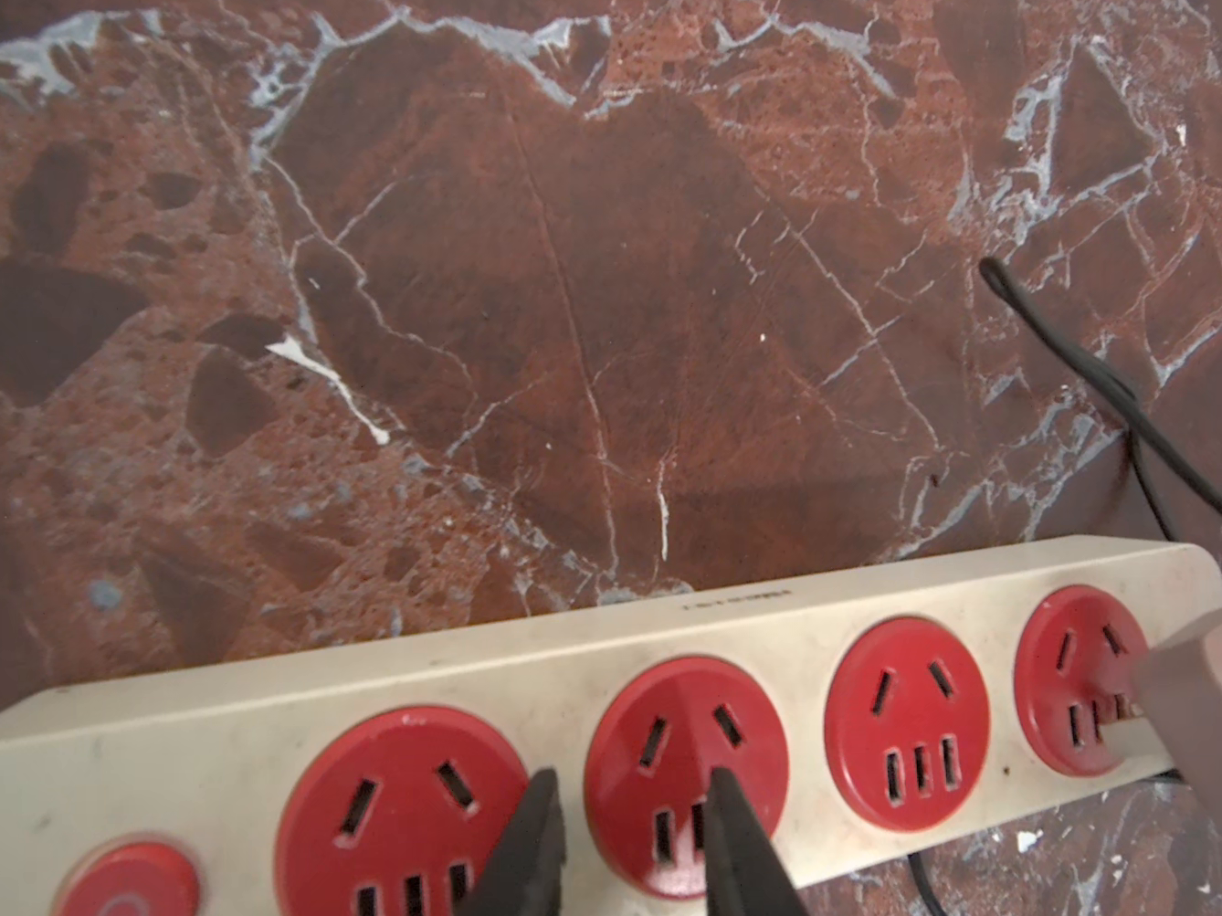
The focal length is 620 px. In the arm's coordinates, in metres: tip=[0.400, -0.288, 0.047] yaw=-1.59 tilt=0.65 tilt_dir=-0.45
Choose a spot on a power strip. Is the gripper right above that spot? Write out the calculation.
Power strip: at (514, 666)
Spot straight below the gripper: (621, 790)
Offset right in the picture ≈ -0.017 m
Offset up in the picture ≈ 0.019 m
Picture right, in the arm's axes = (cos(yaw), sin(yaw)) = (cos(-1.59), sin(-1.59)) = (-0.019, -1.000)
Picture up, in the arm's axes = (-sin(yaw), cos(yaw)) = (1.000, -0.019)
Move = offset right · picture right + offset up · picture up = -0.017 · (-0.019, -1.000) + 0.019 · (1.000, -0.019) = (0.019, 0.017) m
Target = tip + move = (0.400, -0.288) + (0.019, 0.017) = (0.419, -0.271) m
Distance to move = √(0.019² + 0.017²) = 0.025 m
Lined up (within 0.02 m)? 0.025 ≥ 0.02, so no
